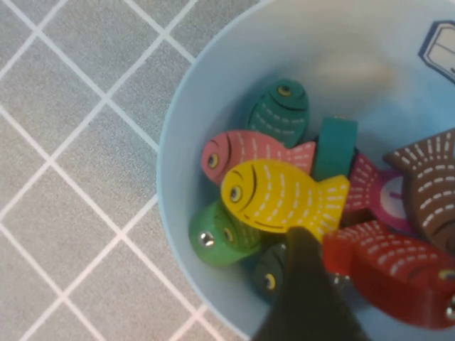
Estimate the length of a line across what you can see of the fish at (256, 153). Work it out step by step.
Actual size ≈ 4.0 cm
Edges: (201, 161), (315, 145)
Size in pixels = √((315 − 201)² + (161 − 145)²) = 115 px
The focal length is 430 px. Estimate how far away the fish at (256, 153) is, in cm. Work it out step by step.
Depth = focal length × actual size / size in pixels = 430 × 4.0 / 115 = 15.0 cm
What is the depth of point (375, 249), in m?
0.140
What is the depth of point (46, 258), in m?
0.195
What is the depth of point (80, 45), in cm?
19.6
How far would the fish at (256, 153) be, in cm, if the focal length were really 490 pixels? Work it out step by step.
Depth = focal length × actual size / size in pixels = 490 × 4.0 / 115 = 17.0 cm
